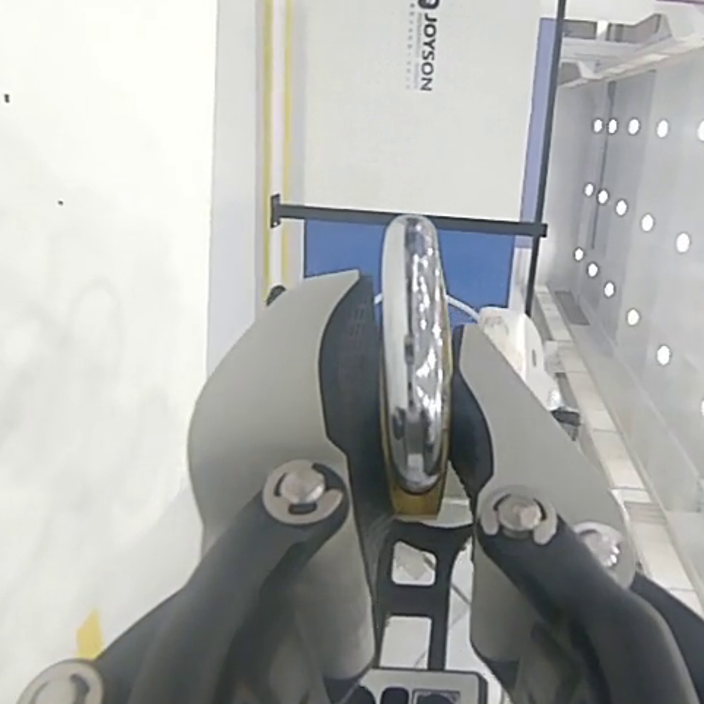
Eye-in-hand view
The length of the curved silver shackle is what?
a) 10.4 cm
b) 4.9 cm
b)
How wide is the curved silver shackle from the gripper's point of view (cm)?
1.1 cm
Checking: how far is the curved silver shackle from my camera right now?
a) 15.3 cm
b) 21.9 cm
c) 10.7 cm
d) 31.2 cm
c)
